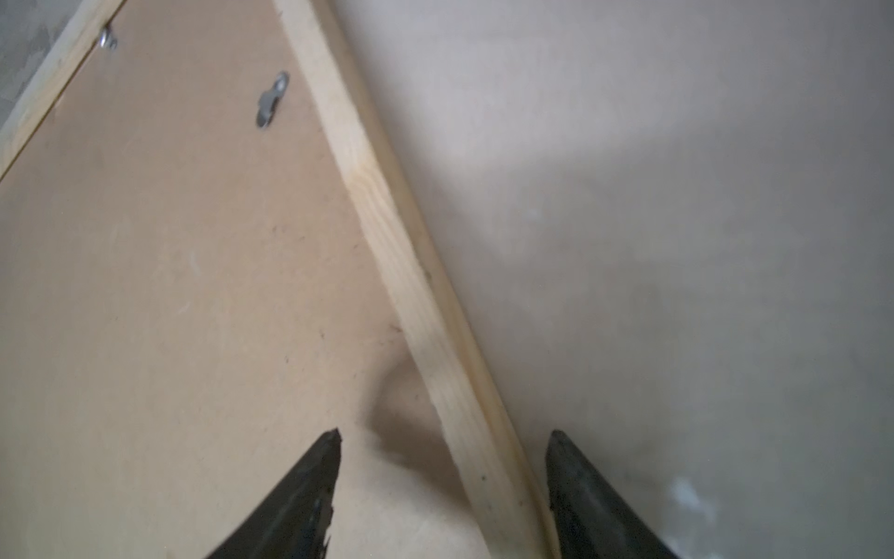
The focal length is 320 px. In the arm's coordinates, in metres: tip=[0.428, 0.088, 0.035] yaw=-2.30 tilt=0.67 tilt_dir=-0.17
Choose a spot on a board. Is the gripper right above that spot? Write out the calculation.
Board: pixel (169, 290)
Spot straight below the gripper: (454, 437)
Error right in the image: about -0.149 m
Error up in the image: about 0.049 m
Image right, in the arm's axes = (cos(yaw), sin(yaw)) = (cos(-2.30), sin(-2.30)) = (-0.666, -0.746)
Image up, in the arm's axes = (-sin(yaw), cos(yaw)) = (0.746, -0.666)
Move = error right * image right + error up * image up = -0.149 * (-0.666, -0.746) + 0.049 * (0.746, -0.666) = (0.136, 0.079) m
Goal = tip + move = (0.428, 0.088) + (0.136, 0.079) = (0.564, 0.167) m
Distance to move = sqrt(0.136^2 + 0.079^2) = 0.157 m
Lined up (within 0.02 m)? 0.157 >= 0.02, so no
